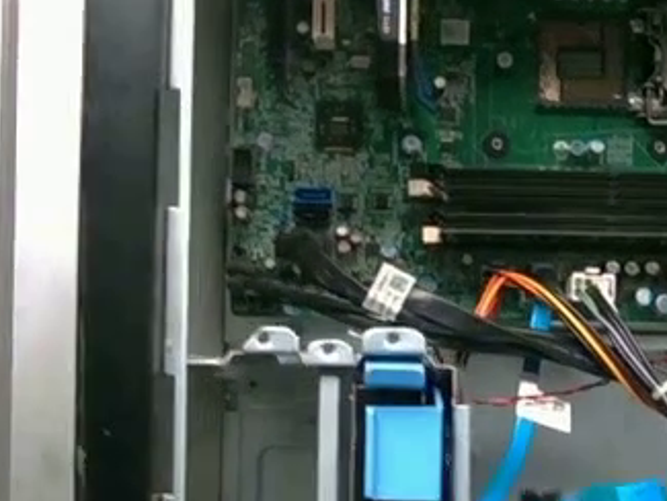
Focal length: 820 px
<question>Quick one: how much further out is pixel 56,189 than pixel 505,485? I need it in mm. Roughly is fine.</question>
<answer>104 mm.</answer>
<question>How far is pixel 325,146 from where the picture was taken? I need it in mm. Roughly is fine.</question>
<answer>Roughly 378 mm from the viewpoint.</answer>
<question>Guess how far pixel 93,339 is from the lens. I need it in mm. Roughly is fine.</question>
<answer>It's 216 mm away.</answer>
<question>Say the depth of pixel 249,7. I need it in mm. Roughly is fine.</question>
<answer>Roughly 391 mm.</answer>
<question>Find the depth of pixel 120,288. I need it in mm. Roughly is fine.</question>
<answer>It's roughly 217 mm from the lens.</answer>
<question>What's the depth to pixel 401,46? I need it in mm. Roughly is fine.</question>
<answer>The depth is 311 mm.</answer>
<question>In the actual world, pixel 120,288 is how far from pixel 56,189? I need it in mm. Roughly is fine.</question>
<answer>The distance is about 206 mm.</answer>
